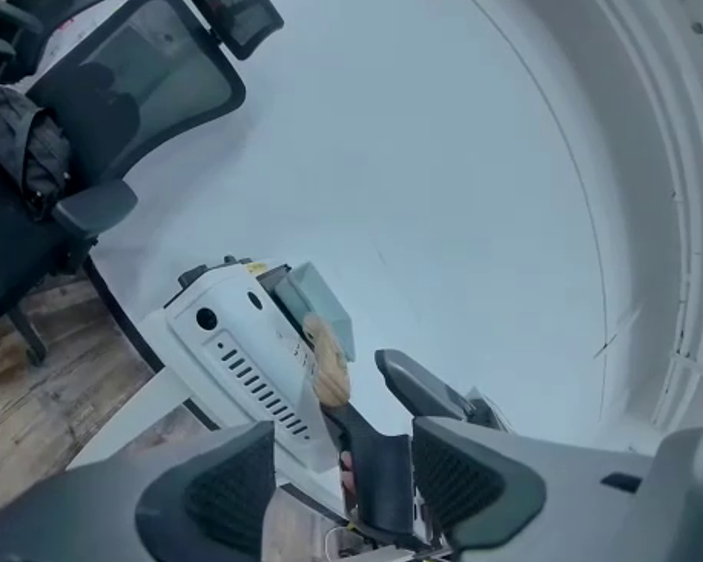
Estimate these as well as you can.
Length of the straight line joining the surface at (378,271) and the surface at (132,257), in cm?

~98.9 cm.

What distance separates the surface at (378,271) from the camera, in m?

~0.847 m.

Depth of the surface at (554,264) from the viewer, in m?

~0.927 m.

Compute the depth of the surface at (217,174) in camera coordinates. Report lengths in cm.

~73.8 cm.

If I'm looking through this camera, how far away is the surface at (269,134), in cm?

~73.8 cm.

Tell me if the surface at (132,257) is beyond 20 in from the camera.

Yes.

